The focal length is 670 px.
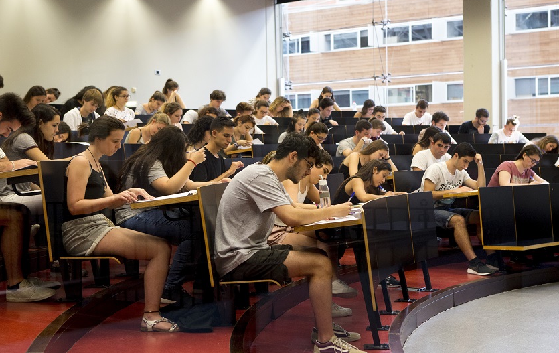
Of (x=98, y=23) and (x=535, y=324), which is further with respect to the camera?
(x=98, y=23)

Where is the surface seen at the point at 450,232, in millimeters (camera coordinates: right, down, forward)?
(1198, 393, 4722)

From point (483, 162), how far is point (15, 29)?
4985 millimetres

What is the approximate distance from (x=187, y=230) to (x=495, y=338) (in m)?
1.83

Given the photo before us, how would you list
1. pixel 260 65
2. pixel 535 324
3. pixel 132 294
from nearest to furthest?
pixel 132 294 → pixel 535 324 → pixel 260 65

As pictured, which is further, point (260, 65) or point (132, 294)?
point (260, 65)

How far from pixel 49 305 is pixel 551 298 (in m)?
3.48

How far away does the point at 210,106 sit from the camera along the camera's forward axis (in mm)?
6948

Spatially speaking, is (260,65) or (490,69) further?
(260,65)

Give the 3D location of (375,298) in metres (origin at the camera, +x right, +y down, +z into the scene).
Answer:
(0.45, 0.56, 3.12)

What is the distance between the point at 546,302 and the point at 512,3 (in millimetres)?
7567

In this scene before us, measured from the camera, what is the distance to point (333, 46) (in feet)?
45.3

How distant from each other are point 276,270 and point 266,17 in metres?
11.4

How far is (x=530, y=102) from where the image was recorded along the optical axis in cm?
1103

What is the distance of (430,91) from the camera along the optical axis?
12579mm

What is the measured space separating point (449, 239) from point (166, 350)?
2.70 m

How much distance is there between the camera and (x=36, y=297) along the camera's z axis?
2462 mm

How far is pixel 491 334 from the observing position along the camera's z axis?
375 centimetres

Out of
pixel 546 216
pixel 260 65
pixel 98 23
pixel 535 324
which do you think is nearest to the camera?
pixel 535 324

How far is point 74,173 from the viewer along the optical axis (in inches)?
114

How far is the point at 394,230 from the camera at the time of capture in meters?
3.32

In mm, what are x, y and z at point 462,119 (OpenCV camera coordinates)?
(3176, -986, 11682)

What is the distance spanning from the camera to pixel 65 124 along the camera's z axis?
3.62 m
